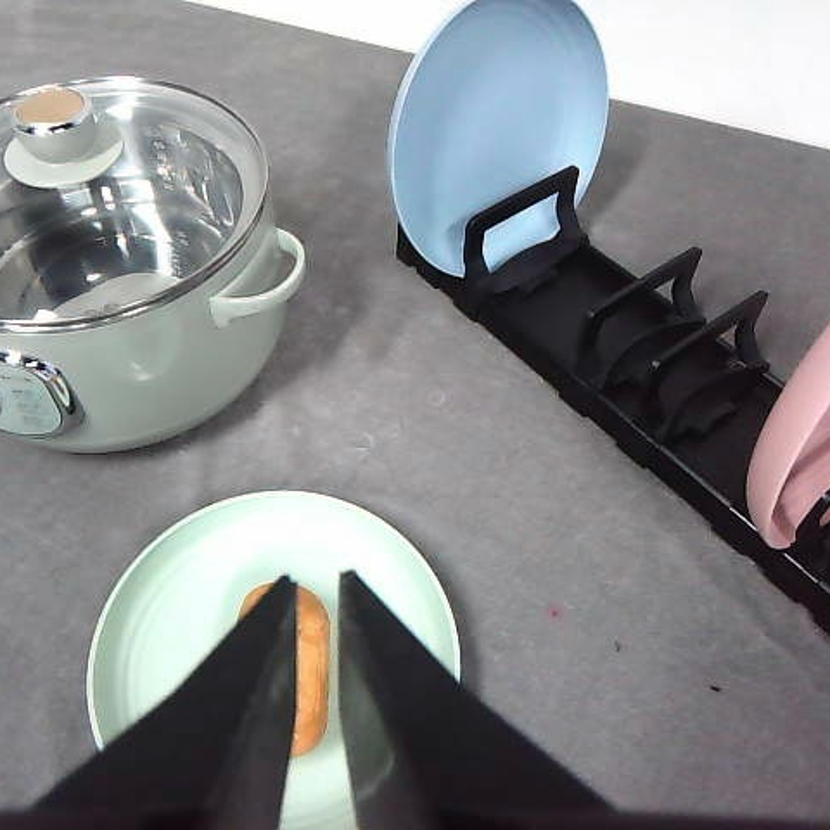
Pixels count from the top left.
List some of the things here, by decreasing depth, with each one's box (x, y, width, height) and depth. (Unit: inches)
light blue plate: [387, 0, 222, 275], 22.5 in
light green plate: [86, 491, 374, 339], 18.1 in
orange oval food item: [239, 583, 91, 174], 16.2 in

